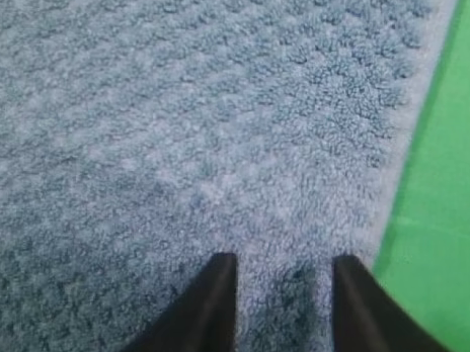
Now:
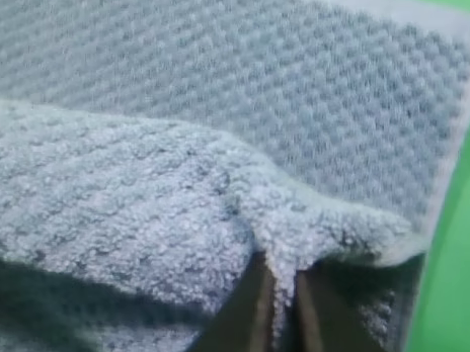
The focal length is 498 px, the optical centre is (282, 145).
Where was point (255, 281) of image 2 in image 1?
on the gripper
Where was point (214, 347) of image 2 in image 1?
on the gripper
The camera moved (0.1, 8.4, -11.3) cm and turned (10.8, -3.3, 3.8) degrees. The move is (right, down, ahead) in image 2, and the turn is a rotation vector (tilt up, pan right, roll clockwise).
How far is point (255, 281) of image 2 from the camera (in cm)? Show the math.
Match in image 1: it moves with the camera, so can't triangulate
Depth by eye ≈ 9.9 cm
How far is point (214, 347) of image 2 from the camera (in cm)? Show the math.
Match in image 1: it moves with the camera, so can't triangulate
Depth by eye ≈ 7.8 cm
